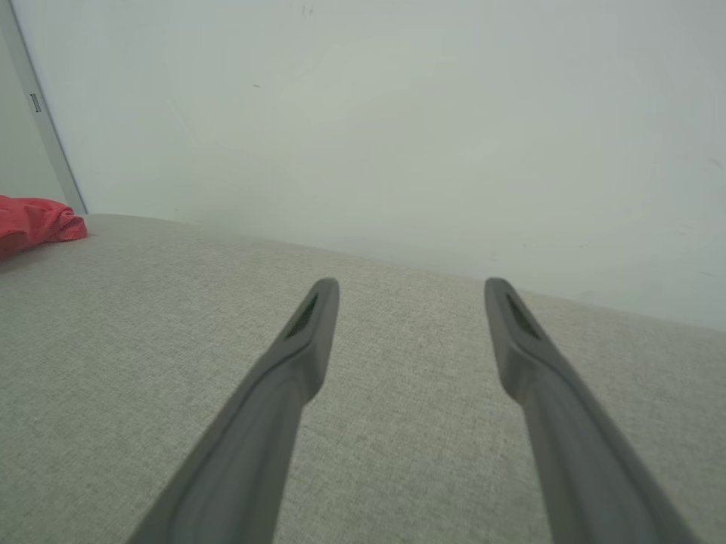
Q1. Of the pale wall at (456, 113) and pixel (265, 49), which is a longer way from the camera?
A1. pixel (265, 49)

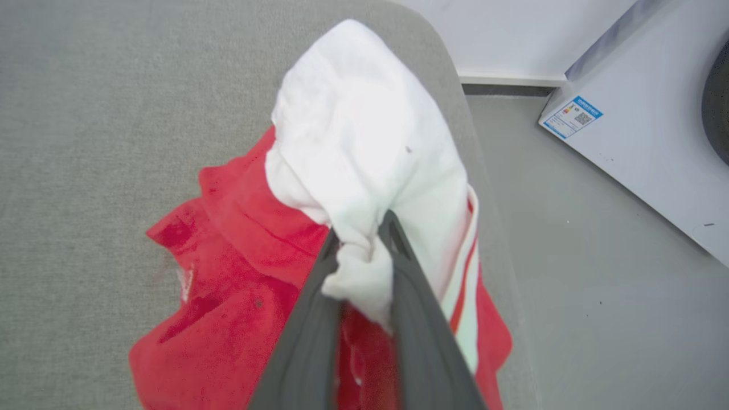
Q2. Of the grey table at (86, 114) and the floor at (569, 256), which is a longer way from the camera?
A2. floor

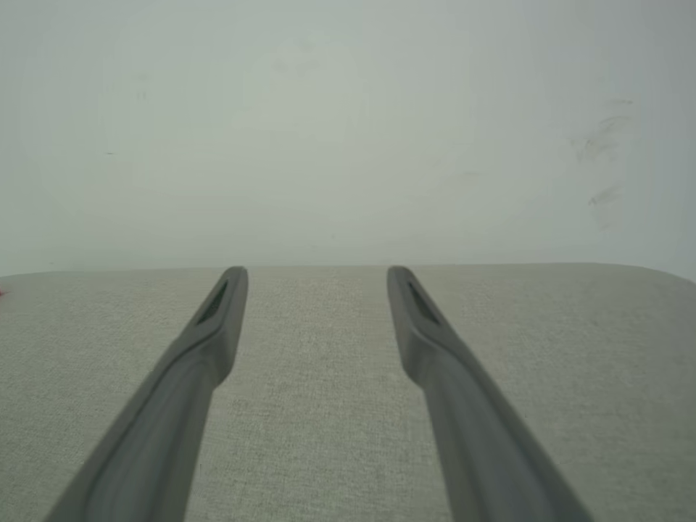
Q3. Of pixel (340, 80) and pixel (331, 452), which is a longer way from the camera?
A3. pixel (340, 80)

